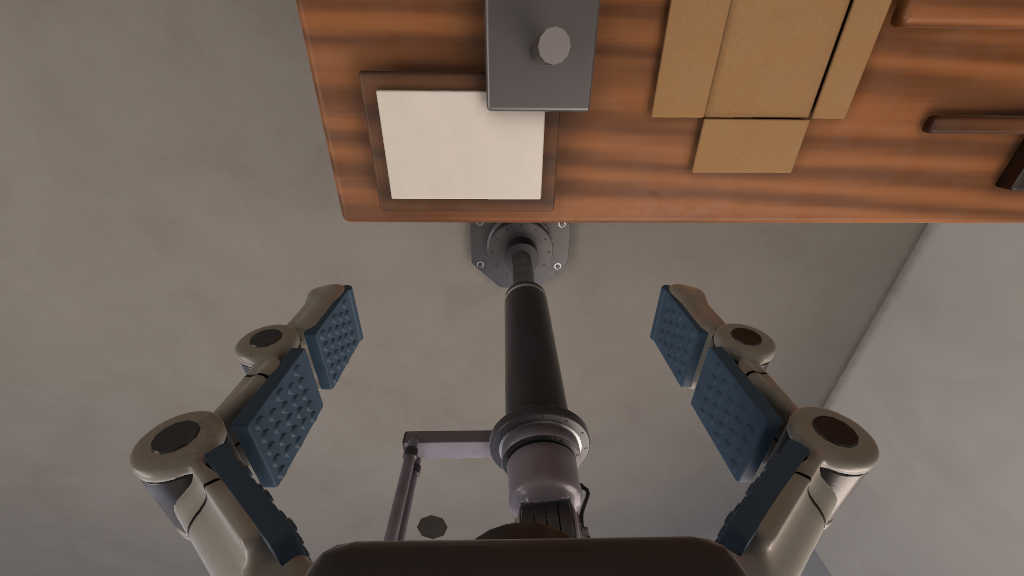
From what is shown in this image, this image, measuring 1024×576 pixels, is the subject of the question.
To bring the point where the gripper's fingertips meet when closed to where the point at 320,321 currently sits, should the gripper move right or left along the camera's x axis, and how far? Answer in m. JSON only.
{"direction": "left", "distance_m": 0.055}

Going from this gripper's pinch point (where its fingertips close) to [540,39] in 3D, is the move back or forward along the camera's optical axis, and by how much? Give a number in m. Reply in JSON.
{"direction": "forward", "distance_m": 0.167}

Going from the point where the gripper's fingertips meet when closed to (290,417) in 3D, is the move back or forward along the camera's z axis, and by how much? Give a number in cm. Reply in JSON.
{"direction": "back", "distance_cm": 4.4}

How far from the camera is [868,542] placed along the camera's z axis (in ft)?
5.48

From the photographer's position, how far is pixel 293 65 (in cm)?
114.1

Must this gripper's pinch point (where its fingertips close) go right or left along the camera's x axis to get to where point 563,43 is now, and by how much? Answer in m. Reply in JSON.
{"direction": "right", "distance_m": 0.042}

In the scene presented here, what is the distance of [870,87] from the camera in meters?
0.50

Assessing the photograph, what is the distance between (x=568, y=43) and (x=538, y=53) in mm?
26

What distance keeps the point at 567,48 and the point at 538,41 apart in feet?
0.08

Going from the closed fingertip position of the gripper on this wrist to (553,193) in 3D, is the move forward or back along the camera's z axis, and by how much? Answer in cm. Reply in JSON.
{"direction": "forward", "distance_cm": 38.5}

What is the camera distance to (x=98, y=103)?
117.9cm

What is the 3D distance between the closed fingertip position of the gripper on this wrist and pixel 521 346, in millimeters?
672

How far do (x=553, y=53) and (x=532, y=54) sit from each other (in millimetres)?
82

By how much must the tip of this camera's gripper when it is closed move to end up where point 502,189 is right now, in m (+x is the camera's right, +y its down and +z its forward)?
(-0.011, -0.139, 0.374)

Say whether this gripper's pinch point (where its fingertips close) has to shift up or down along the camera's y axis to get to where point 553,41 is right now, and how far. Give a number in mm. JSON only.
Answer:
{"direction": "up", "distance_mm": 204}

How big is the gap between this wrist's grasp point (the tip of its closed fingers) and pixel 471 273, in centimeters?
136.6

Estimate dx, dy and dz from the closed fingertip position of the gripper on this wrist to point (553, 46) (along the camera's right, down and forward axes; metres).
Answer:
(0.035, -0.201, 0.170)

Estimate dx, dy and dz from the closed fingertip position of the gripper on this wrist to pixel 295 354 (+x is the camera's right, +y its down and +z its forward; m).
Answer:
(-0.055, 0.009, -0.039)

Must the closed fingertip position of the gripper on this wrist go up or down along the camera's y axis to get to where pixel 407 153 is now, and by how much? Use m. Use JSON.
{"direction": "up", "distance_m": 0.177}

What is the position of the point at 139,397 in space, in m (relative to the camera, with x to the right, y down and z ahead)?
(-1.708, 0.502, 1.777)
